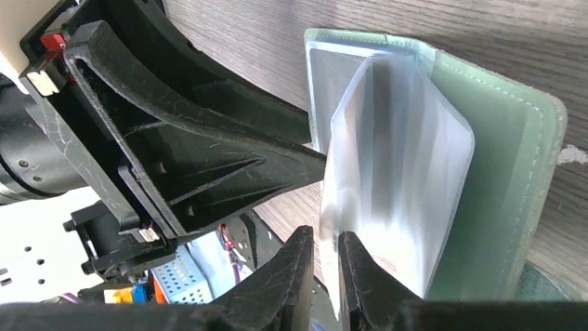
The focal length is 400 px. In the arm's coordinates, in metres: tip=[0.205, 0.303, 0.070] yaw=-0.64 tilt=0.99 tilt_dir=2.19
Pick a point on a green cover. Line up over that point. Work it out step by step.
Green cover: at (515, 115)
Spot straight below the gripper: (414, 193)
Error right in the picture ≈ 0.029 m
Error up in the picture ≈ 0.045 m
Picture right, in the arm's axes = (cos(yaw), sin(yaw)) = (cos(-0.64), sin(-0.64)) = (0.802, -0.597)
Picture up, in the arm's axes = (-sin(yaw), cos(yaw)) = (0.597, 0.802)
Move = error right * picture right + error up * picture up = 0.029 * (0.802, -0.597) + 0.045 * (0.597, 0.802) = (0.050, 0.019) m
Goal = tip + move = (0.205, 0.303) + (0.050, 0.019) = (0.255, 0.322) m
Distance to move = sqrt(0.050^2 + 0.019^2) = 0.053 m
Lined up before moving (within 0.02 m)? 0.053 >= 0.02, so no
